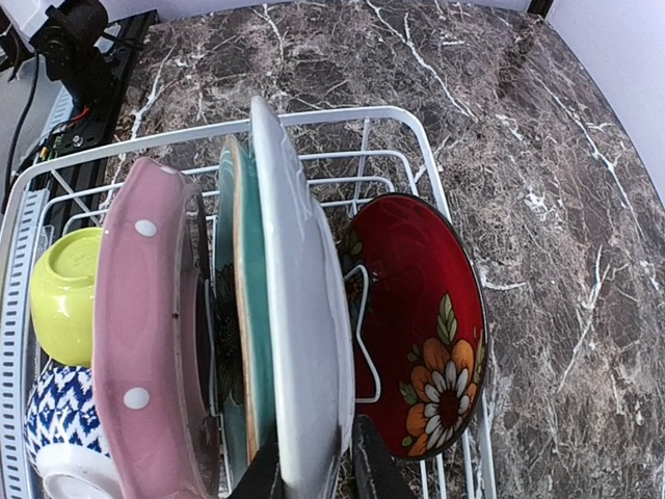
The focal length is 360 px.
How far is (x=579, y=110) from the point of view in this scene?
15.17 inches

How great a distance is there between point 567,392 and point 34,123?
718 mm

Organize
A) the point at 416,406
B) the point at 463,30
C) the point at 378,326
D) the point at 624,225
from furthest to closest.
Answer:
1. the point at 463,30
2. the point at 624,225
3. the point at 378,326
4. the point at 416,406

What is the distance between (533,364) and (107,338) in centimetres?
31.5

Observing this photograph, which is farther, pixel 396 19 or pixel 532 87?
pixel 396 19

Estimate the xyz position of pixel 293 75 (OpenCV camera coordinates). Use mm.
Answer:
(-35, -207, 388)

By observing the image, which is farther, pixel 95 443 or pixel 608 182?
pixel 608 182

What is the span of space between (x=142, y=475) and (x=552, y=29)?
76.7cm

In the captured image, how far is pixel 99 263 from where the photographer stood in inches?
3.73

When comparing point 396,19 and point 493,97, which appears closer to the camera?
point 493,97

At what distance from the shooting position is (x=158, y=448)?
9.2cm

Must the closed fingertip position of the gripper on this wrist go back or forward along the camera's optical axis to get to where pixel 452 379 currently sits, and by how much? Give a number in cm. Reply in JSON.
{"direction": "forward", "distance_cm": 6.8}

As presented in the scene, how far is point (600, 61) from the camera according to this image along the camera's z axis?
0.42 m

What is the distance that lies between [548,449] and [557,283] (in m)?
0.16

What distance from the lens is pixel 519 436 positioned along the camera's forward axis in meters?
0.24

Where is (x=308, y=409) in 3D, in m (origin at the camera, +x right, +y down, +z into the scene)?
(-0.003, 0.034, 0.072)

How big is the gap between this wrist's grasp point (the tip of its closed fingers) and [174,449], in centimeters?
5.0

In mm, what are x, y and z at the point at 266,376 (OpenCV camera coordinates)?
(-14, 31, 82)

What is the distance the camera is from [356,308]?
0.769 feet

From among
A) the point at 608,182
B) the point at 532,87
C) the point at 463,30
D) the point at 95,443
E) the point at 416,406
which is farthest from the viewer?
the point at 463,30

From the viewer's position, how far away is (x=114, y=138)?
1.165 feet

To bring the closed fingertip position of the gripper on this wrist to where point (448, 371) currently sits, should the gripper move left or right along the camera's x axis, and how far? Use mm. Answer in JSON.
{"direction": "right", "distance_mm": 63}

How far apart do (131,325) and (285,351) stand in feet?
0.18

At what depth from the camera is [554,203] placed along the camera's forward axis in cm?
32.7

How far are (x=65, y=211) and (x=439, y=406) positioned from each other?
1.286 ft

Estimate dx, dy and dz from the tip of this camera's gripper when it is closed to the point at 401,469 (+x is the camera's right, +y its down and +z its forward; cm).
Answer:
(6.1, 11.9, 14.4)

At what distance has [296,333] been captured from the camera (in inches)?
2.94
